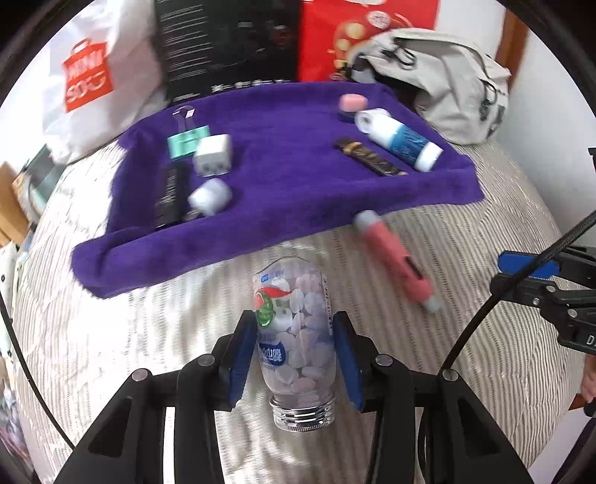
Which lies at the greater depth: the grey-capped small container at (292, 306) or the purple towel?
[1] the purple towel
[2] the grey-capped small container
1
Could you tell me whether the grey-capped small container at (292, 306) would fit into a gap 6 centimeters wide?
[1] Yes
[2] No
1
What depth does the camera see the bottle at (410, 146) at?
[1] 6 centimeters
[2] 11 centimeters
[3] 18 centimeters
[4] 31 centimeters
3
